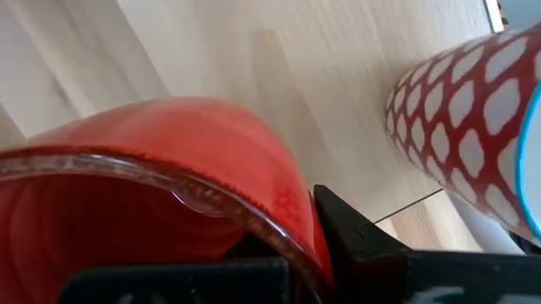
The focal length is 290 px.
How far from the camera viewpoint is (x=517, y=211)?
0.289ft

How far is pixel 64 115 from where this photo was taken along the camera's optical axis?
0.698 ft

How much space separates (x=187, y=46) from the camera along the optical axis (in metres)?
0.168

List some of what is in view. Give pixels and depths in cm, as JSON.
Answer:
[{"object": "red-and-white patterned mug", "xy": [469, 122], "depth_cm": 10.0}]

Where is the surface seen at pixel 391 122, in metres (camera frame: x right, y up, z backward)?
(0.071, 0.017, -0.169)

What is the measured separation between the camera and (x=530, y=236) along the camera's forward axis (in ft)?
0.298

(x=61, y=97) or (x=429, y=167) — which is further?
(x=61, y=97)

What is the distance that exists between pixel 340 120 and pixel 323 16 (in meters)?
0.062

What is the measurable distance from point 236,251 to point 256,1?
0.149 meters

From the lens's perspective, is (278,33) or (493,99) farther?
(278,33)

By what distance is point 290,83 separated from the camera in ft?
0.579

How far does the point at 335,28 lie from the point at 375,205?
0.116 meters

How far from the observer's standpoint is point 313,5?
168mm

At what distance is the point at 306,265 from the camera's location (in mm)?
62

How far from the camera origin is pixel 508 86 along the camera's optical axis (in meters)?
0.087

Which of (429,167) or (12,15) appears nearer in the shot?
(429,167)

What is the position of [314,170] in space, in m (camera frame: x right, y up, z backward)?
(0.029, -0.012, -0.189)

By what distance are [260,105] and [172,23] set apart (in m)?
0.068
